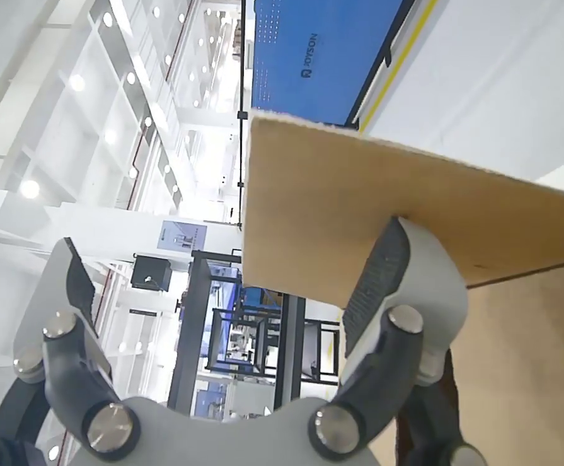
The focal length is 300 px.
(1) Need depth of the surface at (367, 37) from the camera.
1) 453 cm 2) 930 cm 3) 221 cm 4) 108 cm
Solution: 3)
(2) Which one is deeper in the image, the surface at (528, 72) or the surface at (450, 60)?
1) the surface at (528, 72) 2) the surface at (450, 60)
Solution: 2)
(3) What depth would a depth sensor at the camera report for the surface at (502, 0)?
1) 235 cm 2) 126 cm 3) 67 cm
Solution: 2)
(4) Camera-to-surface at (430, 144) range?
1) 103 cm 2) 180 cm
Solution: 2)
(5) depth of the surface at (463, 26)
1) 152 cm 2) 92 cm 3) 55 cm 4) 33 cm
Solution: 1)
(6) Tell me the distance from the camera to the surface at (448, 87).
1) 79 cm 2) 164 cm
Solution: 2)
